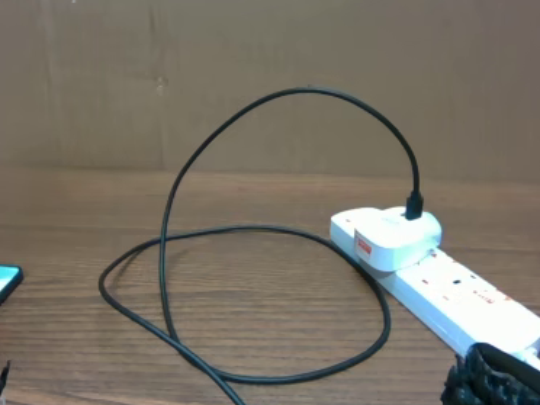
jaw tip to the socket at (x=456, y=295) distance: 312 mm
the white plug at (x=399, y=235) offset from gripper (L/R): Right: 133 mm
remaining gripper advance to the white plug at (x=399, y=235): 262 mm
